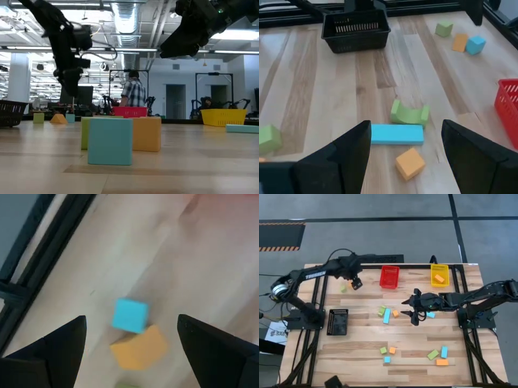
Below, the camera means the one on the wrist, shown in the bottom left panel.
[request] Does the light blue cube seen at (x=129, y=315) have a width larger than 70 mm? Answer yes or no.
[reply] no
